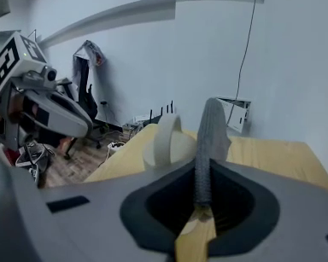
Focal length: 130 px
Distance of the cloth seen at [208, 128] from the lens? 4.4 inches
Distance of the spot at [296, 91] from the lens? 13.6 inches
Distance of the spot at [102, 64] from the lens? 57.6 inches
Distance of the spot at [143, 34] from the lens? 40.3 inches
Distance of the spot at [106, 150] from the lens? 61.3 inches
Distance of the spot at [173, 60] from the lens? 38.1 inches
Tell me the distance from the viewpoint to the spot at [146, 35]. 40.0 inches
